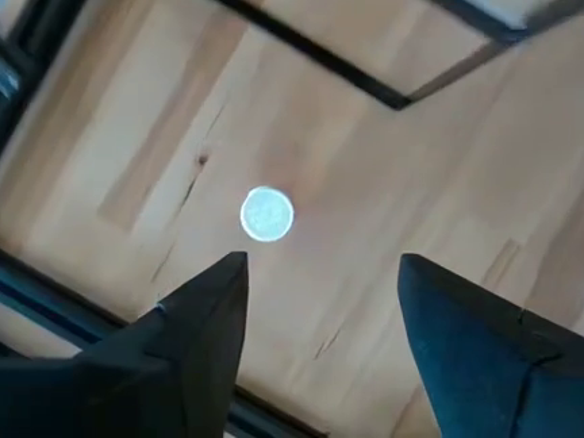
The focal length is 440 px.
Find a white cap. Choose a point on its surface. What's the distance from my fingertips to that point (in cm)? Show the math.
Where the fingertips would meet: at (332, 274), depth ≈ 11.0 cm
White cap: at (266, 207), depth ≈ 22.0 cm
Ahead = object depth − fingertip depth = 22.0 − 11.0 = 11.0 cm
Right of the fingertips ≈ -2.3 cm
Down from the fingertips ≈ -1.4 cm
Distance = √(ahead² + right² + down²) = √(11.0² + (-2.3)² + (-1.4)²) = 11.3 cm
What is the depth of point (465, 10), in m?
0.132
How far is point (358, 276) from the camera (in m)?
0.279
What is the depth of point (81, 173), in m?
0.273
